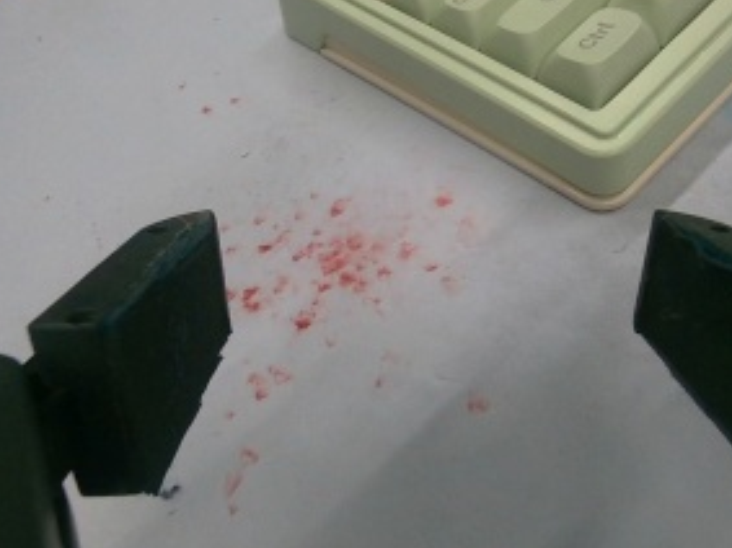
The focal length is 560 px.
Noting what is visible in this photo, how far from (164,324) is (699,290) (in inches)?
3.18

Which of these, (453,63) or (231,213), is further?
(231,213)

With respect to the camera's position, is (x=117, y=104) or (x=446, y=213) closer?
(x=446, y=213)

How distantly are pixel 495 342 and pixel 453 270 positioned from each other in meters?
0.023

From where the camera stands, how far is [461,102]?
0.150 meters

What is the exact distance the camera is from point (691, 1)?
0.124 m

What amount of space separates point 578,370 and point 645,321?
0.024 meters

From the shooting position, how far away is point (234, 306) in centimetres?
16.3

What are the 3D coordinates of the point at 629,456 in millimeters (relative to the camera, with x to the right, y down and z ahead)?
(52, 36, 106)

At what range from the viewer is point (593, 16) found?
0.127 m

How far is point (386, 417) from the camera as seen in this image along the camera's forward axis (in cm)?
12.9

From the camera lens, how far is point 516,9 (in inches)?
5.34

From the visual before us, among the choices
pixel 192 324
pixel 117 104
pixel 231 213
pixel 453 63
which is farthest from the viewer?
pixel 117 104

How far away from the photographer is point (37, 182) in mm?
233

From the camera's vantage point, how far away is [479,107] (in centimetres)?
14.4

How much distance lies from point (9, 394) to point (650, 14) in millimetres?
140

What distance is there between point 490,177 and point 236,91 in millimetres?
111

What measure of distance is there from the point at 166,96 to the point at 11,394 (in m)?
0.188

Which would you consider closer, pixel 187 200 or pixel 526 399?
pixel 526 399

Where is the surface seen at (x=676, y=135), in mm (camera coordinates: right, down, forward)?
(73, -33, 128)

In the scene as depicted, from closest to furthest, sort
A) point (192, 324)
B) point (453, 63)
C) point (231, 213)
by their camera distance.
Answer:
point (192, 324), point (453, 63), point (231, 213)

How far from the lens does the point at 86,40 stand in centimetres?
28.0

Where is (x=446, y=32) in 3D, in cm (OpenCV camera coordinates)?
(2.2, -6.5, 15.0)
